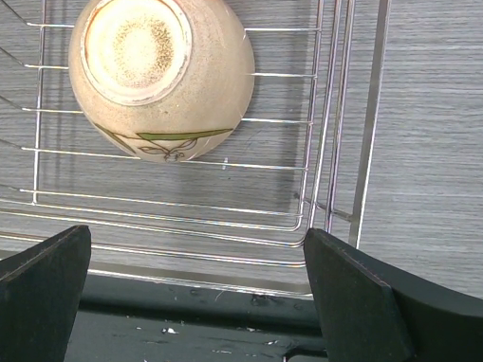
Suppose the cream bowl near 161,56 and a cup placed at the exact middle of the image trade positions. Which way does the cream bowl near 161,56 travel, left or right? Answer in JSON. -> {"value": "right"}
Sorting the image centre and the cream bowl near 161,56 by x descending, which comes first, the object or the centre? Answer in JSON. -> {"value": "the centre"}
